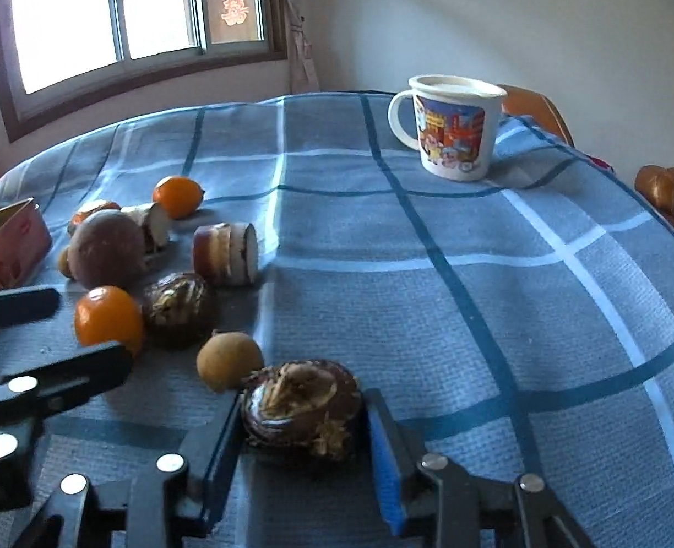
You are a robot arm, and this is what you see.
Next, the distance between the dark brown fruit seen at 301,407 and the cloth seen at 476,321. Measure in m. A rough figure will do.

Around 0.11m.

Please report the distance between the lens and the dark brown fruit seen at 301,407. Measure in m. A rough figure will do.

The camera is 0.10m from the dark brown fruit seen at 301,407.

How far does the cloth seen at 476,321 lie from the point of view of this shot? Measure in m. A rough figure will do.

I'd estimate 0.16m.

